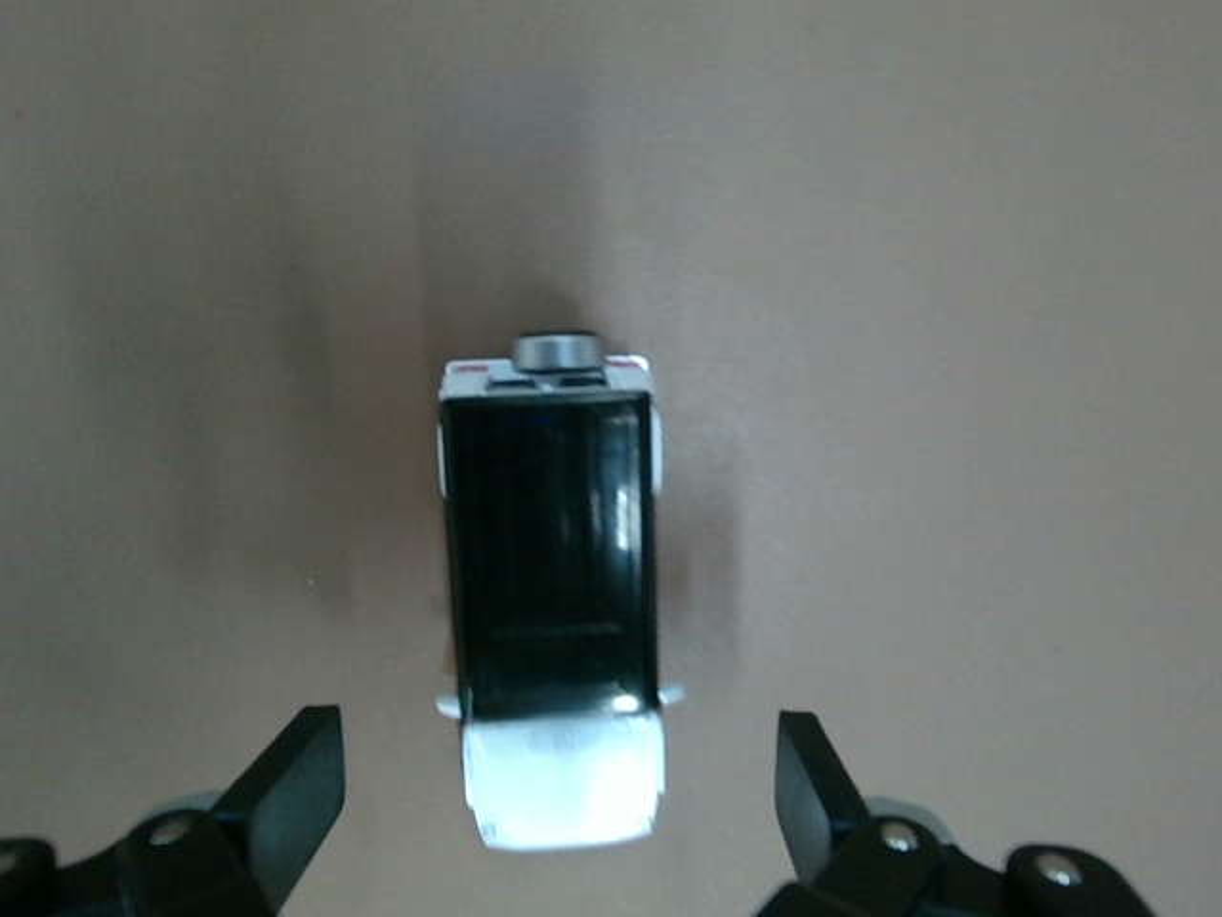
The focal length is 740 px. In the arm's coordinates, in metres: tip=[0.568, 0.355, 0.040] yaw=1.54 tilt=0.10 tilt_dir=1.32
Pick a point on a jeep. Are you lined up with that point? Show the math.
Jeep: at (558, 612)
Where the gripper would land: (566, 729)
Error right in the picture ≈ -0.001 m
Error up in the picture ≈ 0.028 m
Picture right, in the arm's axes = (cos(yaw), sin(yaw)) = (cos(1.54), sin(1.54)) = (0.031, 1.000)
Picture up, in the arm's axes = (-sin(yaw), cos(yaw)) = (-1.000, 0.031)
Move = error right × picture right + error up × picture up = -0.001 × (0.031, 1.000) + 0.028 × (-1.000, 0.031) = (-0.028, 0.000) m
Goal = tip + move = (0.568, 0.355) + (-0.028, 0.000) = (0.540, 0.355) m
Length of the move = √((-0.028)² + 0.000²) = 0.028 m
Lined up (within 0.02 m)? 0.028 ≥ 0.02, so no
